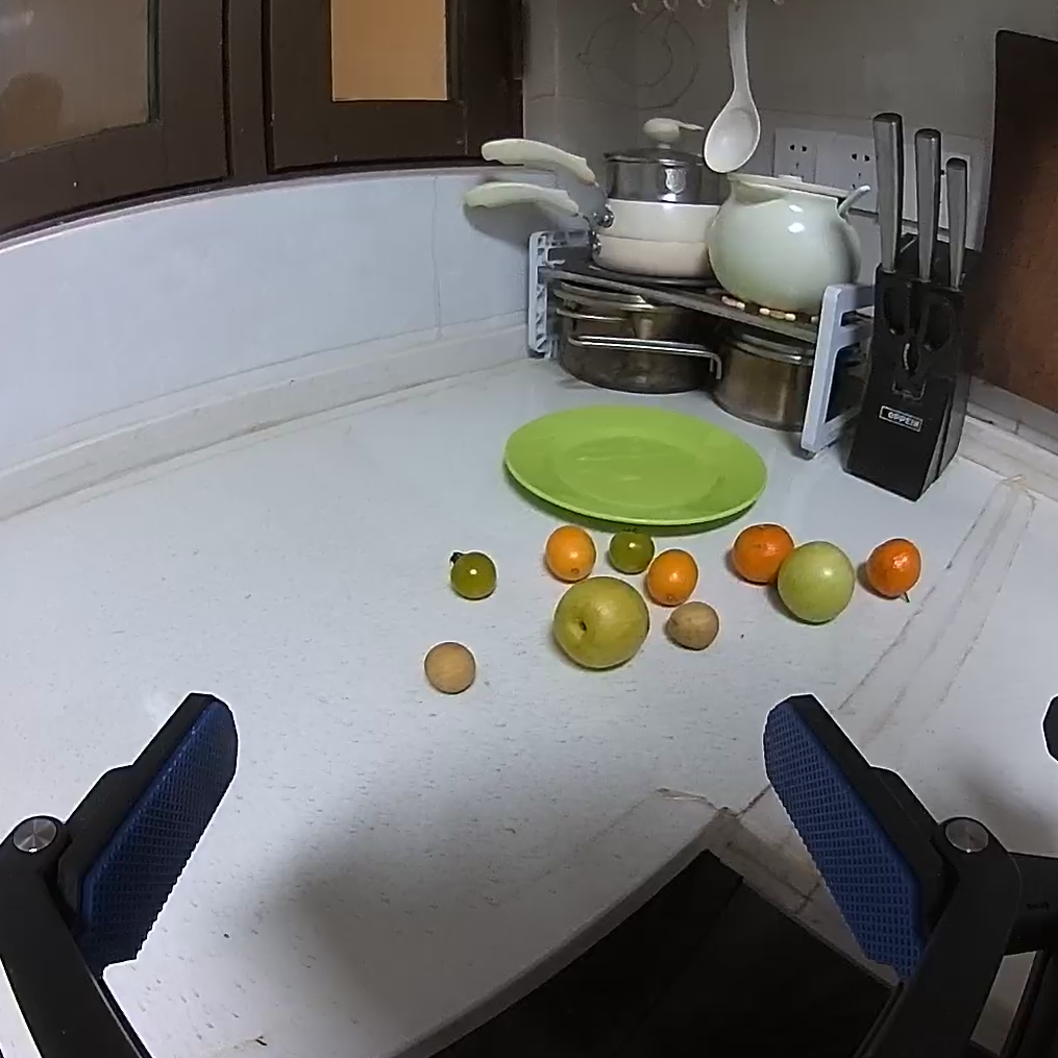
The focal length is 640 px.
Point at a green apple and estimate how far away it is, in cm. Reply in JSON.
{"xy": [603, 620], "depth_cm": 31.7}
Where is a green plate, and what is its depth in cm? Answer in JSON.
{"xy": [620, 465], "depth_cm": 54.2}
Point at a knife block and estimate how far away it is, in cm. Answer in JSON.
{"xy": [910, 423], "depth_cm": 48.0}
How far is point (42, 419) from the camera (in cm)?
49.2
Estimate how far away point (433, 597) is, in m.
0.395
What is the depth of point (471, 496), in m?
0.508
